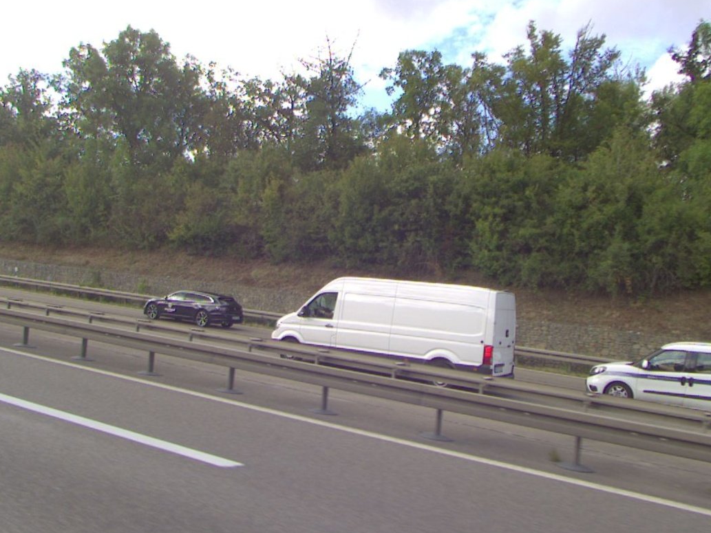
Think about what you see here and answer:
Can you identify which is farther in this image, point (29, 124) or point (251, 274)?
point (29, 124)

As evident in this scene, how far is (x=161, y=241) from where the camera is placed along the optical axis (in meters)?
41.5

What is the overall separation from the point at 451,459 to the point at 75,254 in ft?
130

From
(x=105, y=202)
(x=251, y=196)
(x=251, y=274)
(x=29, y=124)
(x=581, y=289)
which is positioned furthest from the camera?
(x=29, y=124)

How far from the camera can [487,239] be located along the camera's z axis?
3027 cm

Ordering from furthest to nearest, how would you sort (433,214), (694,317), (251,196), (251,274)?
(251,196) > (251,274) > (433,214) > (694,317)

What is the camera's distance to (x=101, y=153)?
45.9 m

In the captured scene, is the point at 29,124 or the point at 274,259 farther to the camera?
the point at 29,124

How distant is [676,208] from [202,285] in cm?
2251

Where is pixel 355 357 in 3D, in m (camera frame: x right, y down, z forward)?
(-0.02, 2.01, 15.36)

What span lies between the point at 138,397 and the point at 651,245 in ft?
71.8

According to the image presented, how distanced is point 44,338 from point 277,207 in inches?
803

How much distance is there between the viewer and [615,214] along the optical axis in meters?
27.8

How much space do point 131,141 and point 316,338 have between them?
41.3 metres

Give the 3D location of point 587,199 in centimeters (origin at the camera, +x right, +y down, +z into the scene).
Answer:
(995, -273, 2994)

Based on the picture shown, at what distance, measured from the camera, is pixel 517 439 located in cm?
1081

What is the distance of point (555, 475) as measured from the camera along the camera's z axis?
324 inches

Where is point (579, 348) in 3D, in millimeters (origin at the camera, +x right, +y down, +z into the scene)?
(8553, 3047, 26218)

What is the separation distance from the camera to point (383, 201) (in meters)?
36.2

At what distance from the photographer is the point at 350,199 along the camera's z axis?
33.7 metres

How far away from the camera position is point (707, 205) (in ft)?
86.3

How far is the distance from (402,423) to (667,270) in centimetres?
1984
